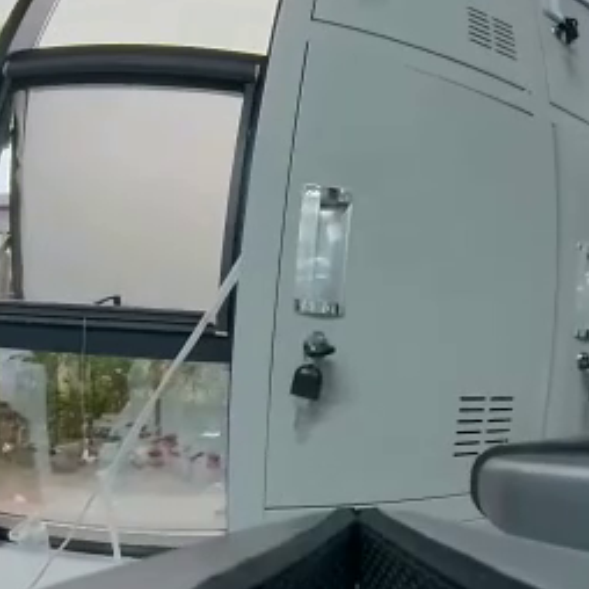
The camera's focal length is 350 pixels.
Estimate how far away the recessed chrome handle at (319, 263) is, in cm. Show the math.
Actual size ≈ 10.8 cm
Endpoints: (315, 315), (327, 186)
Apparent size = √((327 - 315)² + (315 - 186)²) = 130 px
Depth = focal length · actual size / apparent size = 350 · 10.8 / 130 = 29.1 cm
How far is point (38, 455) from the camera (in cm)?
89.9
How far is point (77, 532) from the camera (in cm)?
84.6
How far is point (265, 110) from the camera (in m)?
0.26
